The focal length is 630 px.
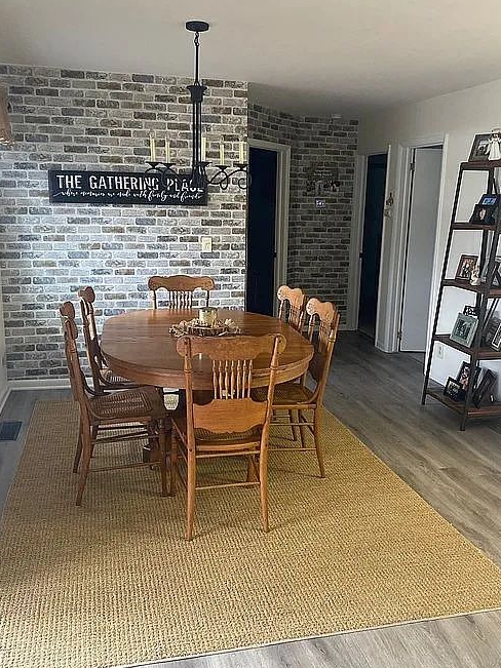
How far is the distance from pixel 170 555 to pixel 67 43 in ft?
9.72

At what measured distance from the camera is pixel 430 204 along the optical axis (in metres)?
6.11

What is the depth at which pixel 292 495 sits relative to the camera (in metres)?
3.34

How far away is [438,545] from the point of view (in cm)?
290

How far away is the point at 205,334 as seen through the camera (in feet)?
11.0

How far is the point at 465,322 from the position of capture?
4.57 metres

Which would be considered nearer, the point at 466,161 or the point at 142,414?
the point at 142,414

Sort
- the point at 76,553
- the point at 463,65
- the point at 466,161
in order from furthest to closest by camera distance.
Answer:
the point at 466,161 > the point at 463,65 > the point at 76,553

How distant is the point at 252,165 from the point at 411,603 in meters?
4.68

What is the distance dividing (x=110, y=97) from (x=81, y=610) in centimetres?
366

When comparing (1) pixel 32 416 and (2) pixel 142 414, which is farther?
(1) pixel 32 416

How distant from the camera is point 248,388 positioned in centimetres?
278

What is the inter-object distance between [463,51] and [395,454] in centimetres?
244

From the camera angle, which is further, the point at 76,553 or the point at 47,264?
the point at 47,264

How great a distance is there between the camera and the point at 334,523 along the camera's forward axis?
3.06 meters

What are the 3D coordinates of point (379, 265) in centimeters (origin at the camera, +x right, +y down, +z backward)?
(140, -75, -687)

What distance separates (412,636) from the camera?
7.53 ft

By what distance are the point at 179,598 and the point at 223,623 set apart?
224 millimetres

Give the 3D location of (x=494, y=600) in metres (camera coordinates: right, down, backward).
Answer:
(0.95, 1.04, -2.51)

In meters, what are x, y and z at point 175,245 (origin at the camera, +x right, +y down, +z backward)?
(-0.60, -0.70, -5.01)

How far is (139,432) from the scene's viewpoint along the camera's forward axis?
3.67 meters

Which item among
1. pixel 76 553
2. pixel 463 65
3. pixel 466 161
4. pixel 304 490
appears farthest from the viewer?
pixel 466 161

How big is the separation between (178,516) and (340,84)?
350 centimetres
